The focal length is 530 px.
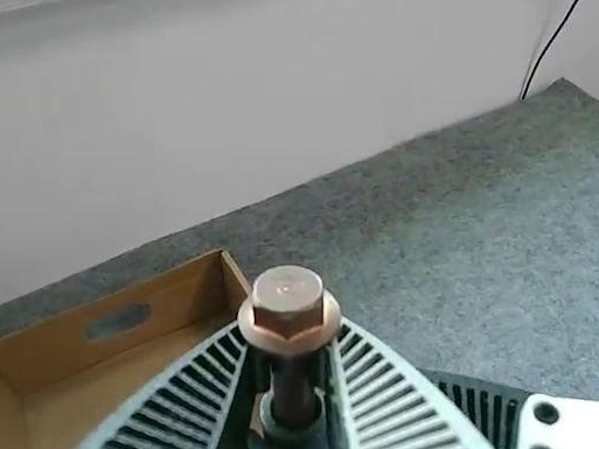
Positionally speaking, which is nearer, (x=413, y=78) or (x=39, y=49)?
(x=39, y=49)

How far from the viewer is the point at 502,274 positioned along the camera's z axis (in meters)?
0.456

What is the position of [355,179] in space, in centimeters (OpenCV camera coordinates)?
(6.1, -4.9, 57.0)

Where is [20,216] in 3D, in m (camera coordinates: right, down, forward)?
(-0.218, -0.006, 0.415)

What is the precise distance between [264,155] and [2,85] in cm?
22.2

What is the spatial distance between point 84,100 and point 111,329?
0.581ft

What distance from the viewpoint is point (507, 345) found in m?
0.404

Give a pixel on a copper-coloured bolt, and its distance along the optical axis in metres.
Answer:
[287,302], 0.098 metres

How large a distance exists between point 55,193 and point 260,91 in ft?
0.610

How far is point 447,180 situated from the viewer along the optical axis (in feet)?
1.825

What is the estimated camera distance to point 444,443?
77 millimetres

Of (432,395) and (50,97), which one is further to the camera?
(50,97)

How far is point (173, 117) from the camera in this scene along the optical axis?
1.407ft

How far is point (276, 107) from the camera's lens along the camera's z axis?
0.475 meters

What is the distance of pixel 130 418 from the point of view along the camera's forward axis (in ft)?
0.290

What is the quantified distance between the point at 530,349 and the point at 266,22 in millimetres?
326

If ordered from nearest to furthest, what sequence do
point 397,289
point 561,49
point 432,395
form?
point 432,395 → point 397,289 → point 561,49

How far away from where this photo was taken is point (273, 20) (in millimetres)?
423
